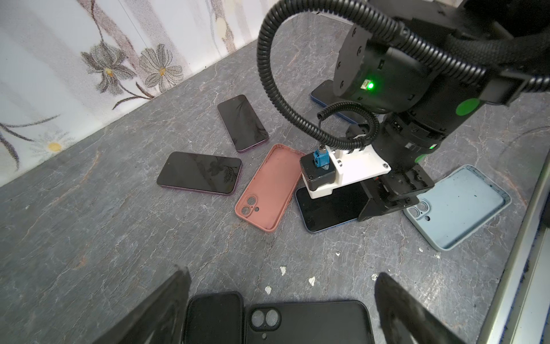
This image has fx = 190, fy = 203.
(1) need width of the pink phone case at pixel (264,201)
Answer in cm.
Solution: About 7.6 centimeters.
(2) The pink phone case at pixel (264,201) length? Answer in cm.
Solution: About 15.0 centimeters.
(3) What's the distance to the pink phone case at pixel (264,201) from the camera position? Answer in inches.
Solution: About 12.6 inches.
